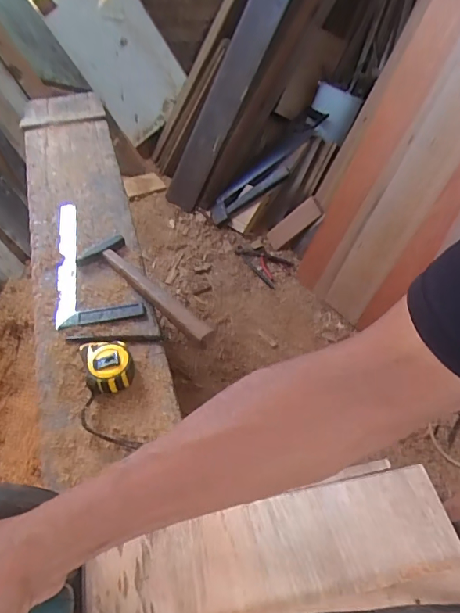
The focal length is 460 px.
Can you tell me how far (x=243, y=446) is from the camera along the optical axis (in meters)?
0.291

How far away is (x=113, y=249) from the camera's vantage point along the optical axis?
2.511 ft

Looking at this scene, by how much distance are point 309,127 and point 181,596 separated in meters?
1.528

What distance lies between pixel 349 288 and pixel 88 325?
0.996 m

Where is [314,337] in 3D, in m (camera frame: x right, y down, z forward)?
(0.265, 0.096, 1.421)

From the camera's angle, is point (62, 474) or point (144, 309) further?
point (144, 309)

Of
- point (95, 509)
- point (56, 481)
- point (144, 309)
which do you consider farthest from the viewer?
point (144, 309)

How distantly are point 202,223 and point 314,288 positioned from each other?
0.458 m

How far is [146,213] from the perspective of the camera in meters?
1.613

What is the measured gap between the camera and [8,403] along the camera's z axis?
1074 mm

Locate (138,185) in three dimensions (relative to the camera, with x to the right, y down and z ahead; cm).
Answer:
(-33.1, -43.9, 166.0)

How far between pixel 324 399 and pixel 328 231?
4.356 feet

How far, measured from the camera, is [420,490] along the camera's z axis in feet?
1.579

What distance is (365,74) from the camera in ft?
5.228

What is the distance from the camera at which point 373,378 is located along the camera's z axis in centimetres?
27.8

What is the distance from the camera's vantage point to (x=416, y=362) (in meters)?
0.258

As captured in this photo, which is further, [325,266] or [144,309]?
[325,266]

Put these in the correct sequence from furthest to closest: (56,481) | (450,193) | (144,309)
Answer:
(450,193)
(144,309)
(56,481)

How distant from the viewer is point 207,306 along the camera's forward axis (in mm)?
1453

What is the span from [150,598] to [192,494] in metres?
0.197

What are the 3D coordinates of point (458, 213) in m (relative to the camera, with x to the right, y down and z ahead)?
(0.584, -0.237, 1.167)

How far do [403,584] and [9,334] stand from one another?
3.593 ft

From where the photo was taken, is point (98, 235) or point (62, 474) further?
point (98, 235)
